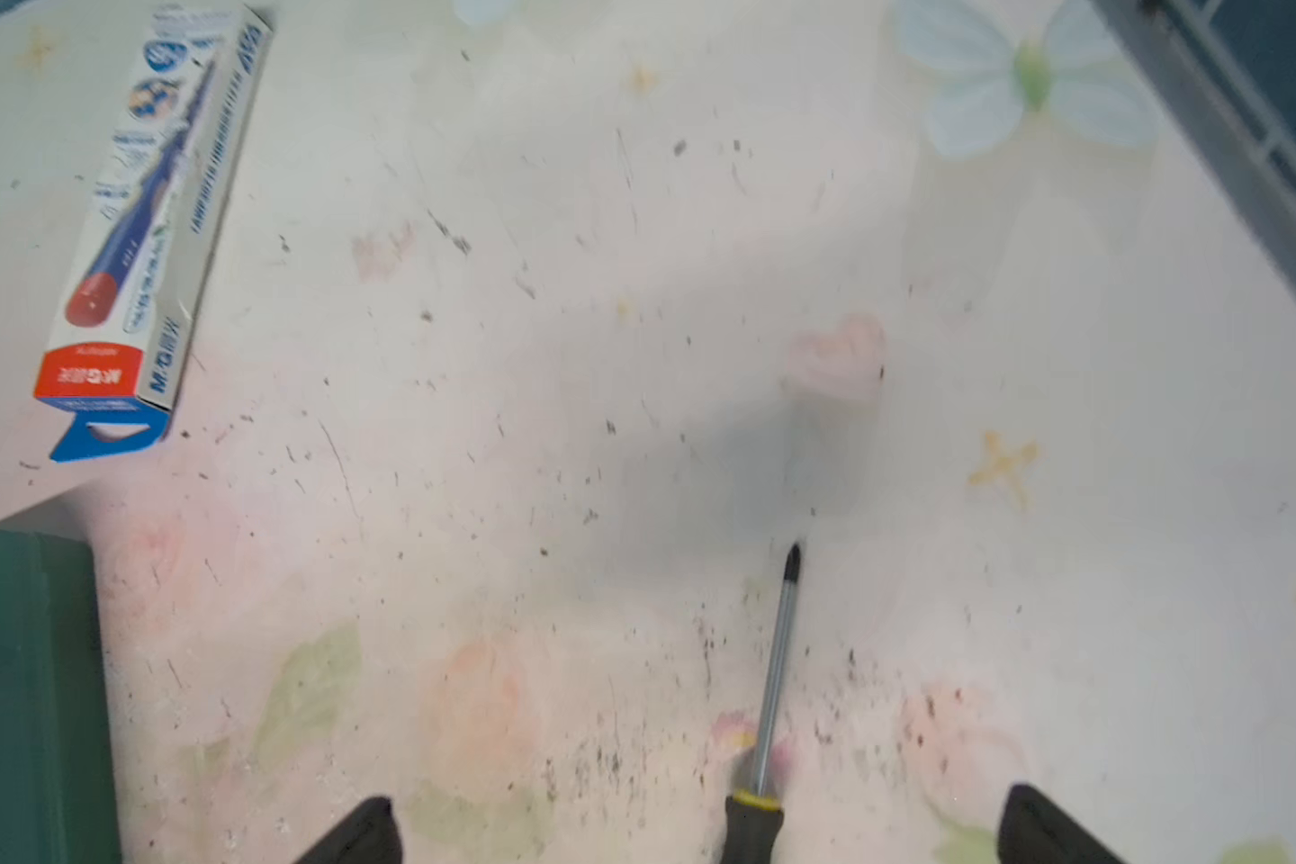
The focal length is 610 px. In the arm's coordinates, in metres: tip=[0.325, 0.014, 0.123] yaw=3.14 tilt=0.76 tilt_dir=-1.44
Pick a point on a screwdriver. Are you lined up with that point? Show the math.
Screwdriver: at (752, 843)
Going straight down, the gripper lands at: (739, 734)
Offset right in the image ≈ 0.004 m
Offset up in the image ≈ -0.027 m
Image right, in the arm's axes = (cos(yaw), sin(yaw)) = (cos(3.14), sin(3.14)) = (-1.000, 0.002)
Image up, in the arm's axes = (-sin(yaw), cos(yaw)) = (-0.002, -1.000)
Move = offset right * image right + offset up * image up = 0.004 * (-1.000, 0.002) + (-0.027) * (-0.002, -1.000) = (-0.004, 0.027) m
New position = tip + move = (0.325, 0.014) + (-0.004, 0.027) = (0.321, 0.041) m
Length of the move = sqrt((-0.004)^2 + 0.027^2) = 0.027 m
Lined up (within 0.02 m)? 0.027 >= 0.02, so no
